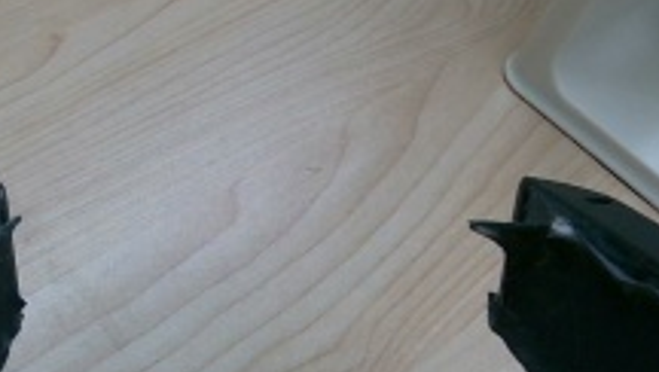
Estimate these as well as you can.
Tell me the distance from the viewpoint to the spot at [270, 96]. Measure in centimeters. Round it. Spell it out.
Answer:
Twenty-six centimetres
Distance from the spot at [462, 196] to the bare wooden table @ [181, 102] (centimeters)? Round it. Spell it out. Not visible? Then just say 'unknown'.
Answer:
Eleven centimetres
